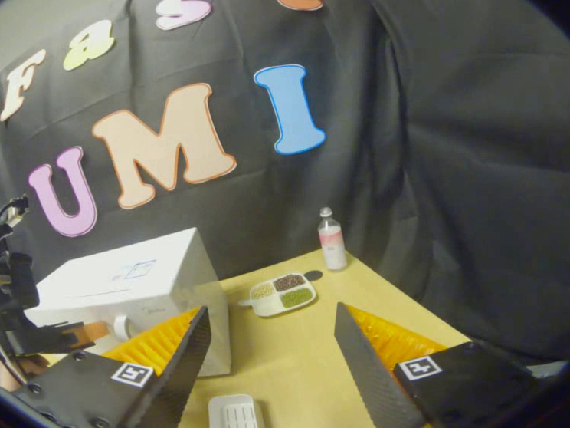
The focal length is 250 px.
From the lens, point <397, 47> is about 59.6 centimetres away.
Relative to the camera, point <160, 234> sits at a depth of 66.3 centimetres.
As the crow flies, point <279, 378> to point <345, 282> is 31.9 centimetres.
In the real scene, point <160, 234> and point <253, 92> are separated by 54.5 centimetres, point to point.
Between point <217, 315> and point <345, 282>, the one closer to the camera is point <217, 315>.
